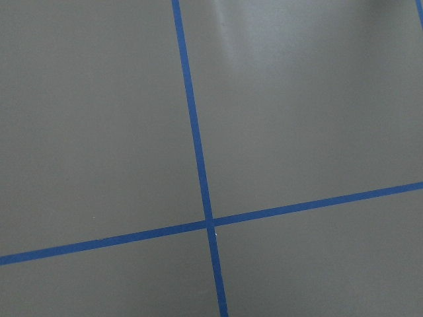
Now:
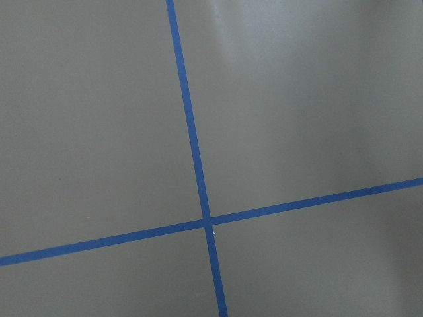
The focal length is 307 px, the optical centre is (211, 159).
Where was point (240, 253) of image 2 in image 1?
[241, 254]
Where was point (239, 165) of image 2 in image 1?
[241, 168]
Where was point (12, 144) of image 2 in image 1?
[20, 144]
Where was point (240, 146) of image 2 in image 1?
[243, 150]
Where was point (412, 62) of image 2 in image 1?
[408, 72]
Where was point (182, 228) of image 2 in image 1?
[185, 229]
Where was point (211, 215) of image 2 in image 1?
[214, 217]
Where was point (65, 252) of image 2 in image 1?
[70, 251]
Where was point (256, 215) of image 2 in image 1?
[257, 217]
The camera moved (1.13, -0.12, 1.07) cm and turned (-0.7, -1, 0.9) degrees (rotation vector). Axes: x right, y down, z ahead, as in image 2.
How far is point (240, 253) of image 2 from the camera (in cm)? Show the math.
In image 1: (241, 254)
Lens distortion: small
Without the rotation = (241, 254) rotated by (0.7, 1, -0.9) degrees = (248, 250)
Disparity in x = 248 - 240 = 8 px, too small to triangulate
Estimated depth ≈ 38.4 cm
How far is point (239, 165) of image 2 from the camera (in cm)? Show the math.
In image 1: (241, 168)
Lens distortion: small
Without the rotation = (241, 168) rotated by (0.7, 1, -0.9) degrees = (247, 164)
Disparity in x = 247 - 239 = 8 px, too small to triangulate
Estimated depth ≈ 39.9 cm
